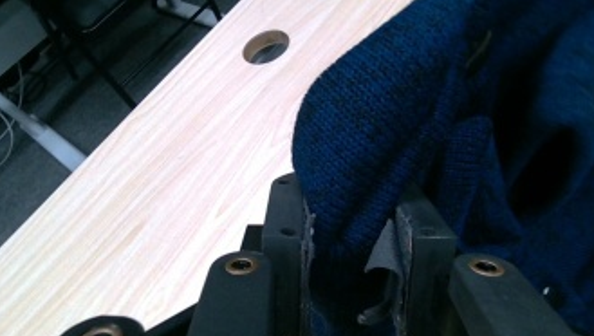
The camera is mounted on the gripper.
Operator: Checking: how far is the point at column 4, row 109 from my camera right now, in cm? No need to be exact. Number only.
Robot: 134
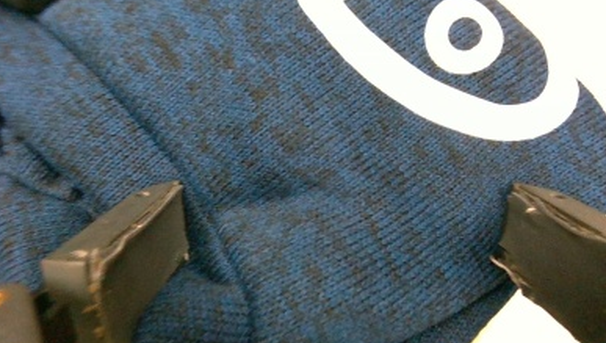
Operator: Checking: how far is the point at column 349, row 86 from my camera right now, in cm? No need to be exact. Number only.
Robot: 10
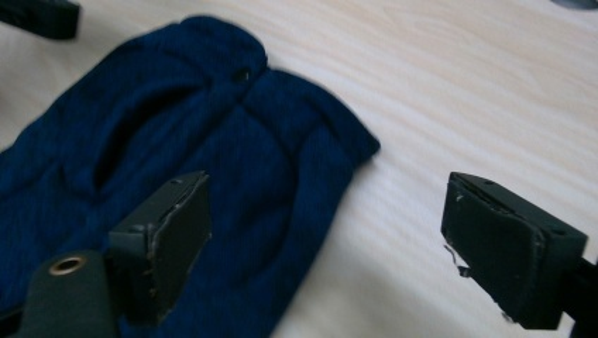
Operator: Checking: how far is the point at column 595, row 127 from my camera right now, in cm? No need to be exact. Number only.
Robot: 16
